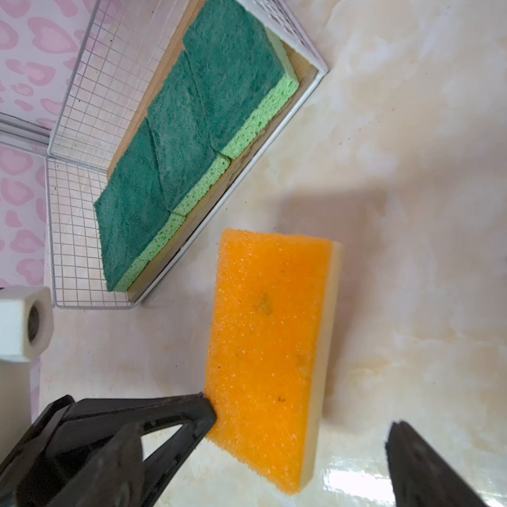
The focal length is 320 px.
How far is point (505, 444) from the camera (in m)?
0.131
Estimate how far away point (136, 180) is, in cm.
31.9
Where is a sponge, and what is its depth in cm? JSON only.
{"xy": [264, 349], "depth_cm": 16.4}
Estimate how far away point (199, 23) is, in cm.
25.3
